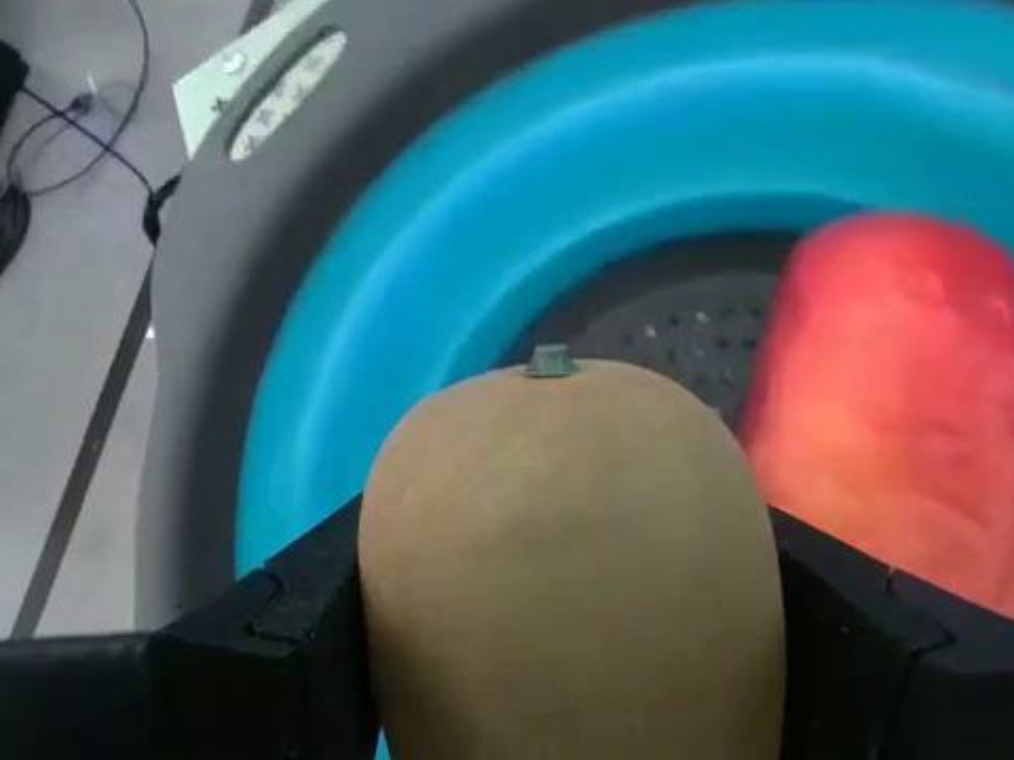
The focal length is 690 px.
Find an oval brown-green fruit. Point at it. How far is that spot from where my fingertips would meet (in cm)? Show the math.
Where the fingertips would meet: pixel (554, 506), depth ≈ 11.0 cm
Oval brown-green fruit: pixel (567, 558), depth ≈ 7.0 cm
Forward = object depth − fingertip depth = 7.0 − 11.0 = -4.0 cm
Right of the fingertips ≈ -0.2 cm
Down from the fingertips ≈ -0.1 cm
Straight-line distance = √(forward² + right² + down²) = √((-4.0)² + (-0.2)² + (-0.1)²) = 4.0 cm
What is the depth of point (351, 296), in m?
0.142
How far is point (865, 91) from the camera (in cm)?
11.5
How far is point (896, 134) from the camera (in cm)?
11.7
